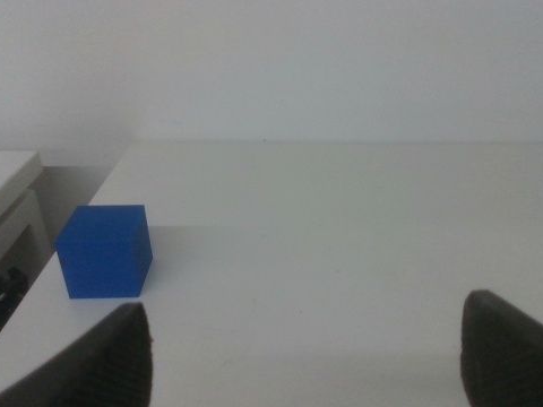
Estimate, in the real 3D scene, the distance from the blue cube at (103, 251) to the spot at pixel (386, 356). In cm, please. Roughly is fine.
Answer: roughly 21 centimetres
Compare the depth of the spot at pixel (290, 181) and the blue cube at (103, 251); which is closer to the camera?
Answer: The blue cube at (103, 251), it seems.
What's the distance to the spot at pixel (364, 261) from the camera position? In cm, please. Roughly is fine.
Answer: 42 centimetres, roughly.
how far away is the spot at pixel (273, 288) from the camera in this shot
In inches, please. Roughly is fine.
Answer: Somewhere near 16 inches.
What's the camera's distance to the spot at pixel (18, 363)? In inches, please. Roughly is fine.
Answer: Maybe 13 inches.
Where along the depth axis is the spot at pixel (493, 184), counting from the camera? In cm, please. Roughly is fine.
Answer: It's about 53 centimetres away.
